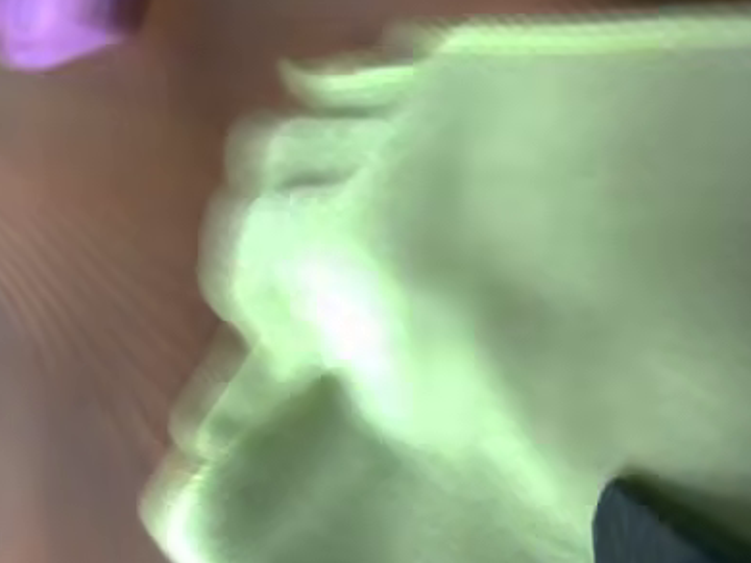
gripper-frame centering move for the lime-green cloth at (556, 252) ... right 4.9 cm, then up 3.1 cm
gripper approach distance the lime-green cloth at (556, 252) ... 3.4 cm
